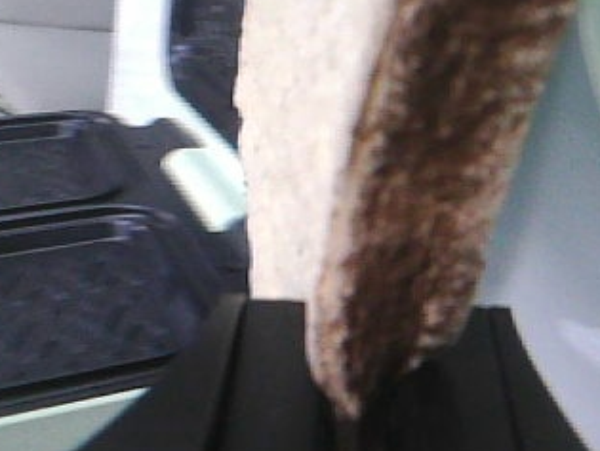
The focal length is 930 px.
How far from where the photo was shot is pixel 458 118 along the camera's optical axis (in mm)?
82

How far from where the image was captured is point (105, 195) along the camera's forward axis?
1.254 ft

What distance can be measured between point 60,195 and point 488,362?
1.016 ft

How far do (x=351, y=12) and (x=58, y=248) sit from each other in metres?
0.271

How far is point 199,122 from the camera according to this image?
16.64 inches

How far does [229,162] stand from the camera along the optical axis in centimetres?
38.8

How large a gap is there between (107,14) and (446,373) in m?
1.250

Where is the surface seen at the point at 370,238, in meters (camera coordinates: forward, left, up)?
(0.087, -0.007, -0.001)

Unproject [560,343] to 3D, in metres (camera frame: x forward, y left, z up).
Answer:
(0.293, -0.082, -0.037)

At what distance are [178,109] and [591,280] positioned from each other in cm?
23.5

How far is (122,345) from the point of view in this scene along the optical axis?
28.0cm

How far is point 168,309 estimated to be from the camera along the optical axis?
30.0 cm

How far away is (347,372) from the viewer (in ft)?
0.312

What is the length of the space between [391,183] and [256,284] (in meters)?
0.063

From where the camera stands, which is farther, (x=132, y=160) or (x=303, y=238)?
(x=132, y=160)

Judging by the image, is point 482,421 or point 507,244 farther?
point 507,244

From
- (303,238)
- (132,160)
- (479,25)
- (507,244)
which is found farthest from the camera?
(132,160)

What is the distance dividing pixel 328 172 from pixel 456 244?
0.61 inches

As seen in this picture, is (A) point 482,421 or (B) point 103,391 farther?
(B) point 103,391

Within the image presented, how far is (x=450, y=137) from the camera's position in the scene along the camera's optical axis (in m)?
0.083

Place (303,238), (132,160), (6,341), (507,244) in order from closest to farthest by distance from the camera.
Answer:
(303,238)
(6,341)
(507,244)
(132,160)

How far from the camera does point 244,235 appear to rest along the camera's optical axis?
0.340m

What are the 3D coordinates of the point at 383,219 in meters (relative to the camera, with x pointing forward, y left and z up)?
(0.087, -0.008, 0.001)
